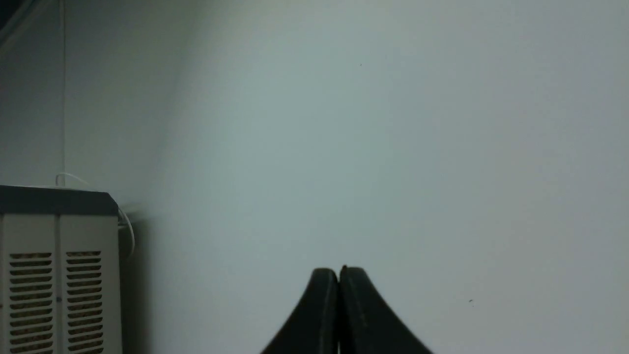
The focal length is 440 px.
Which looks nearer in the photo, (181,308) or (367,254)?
(367,254)

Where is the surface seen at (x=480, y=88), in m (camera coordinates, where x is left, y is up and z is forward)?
(-0.092, 0.057, 0.263)

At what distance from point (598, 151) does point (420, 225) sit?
10.0cm

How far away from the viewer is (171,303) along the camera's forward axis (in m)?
0.39

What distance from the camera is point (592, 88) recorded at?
0.23 metres

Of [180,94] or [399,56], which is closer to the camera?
[399,56]

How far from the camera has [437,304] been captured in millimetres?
259

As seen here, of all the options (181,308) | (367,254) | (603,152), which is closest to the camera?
(603,152)

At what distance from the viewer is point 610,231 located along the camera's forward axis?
21.8 centimetres

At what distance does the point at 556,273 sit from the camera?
9.00 inches

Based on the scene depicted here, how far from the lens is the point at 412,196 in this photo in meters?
0.27

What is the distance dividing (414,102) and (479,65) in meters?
0.04

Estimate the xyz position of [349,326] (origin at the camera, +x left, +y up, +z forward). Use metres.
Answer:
(-0.005, -0.028, 0.087)

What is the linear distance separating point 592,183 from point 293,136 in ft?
0.64

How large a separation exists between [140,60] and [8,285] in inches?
9.74

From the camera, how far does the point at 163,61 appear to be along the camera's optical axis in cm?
44.2

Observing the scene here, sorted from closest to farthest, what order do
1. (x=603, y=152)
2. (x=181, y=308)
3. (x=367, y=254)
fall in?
(x=603, y=152) → (x=367, y=254) → (x=181, y=308)

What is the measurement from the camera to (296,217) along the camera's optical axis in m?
0.32

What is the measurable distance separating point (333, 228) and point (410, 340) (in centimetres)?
22.2

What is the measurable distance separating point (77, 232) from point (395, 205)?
11.15 inches

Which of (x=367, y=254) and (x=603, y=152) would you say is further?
(x=367, y=254)

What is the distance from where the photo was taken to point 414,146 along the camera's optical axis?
279 mm

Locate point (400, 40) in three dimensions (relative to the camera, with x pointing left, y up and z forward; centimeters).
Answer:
(-5.1, 9.7, 29.8)
